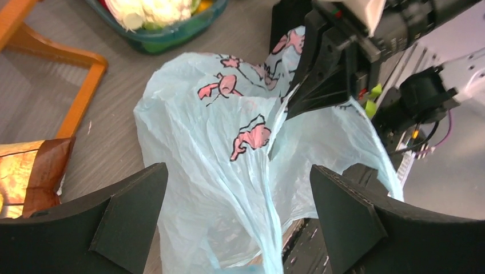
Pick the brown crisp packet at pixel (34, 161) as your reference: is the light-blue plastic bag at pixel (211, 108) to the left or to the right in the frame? right
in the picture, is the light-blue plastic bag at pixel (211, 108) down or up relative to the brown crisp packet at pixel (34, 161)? up
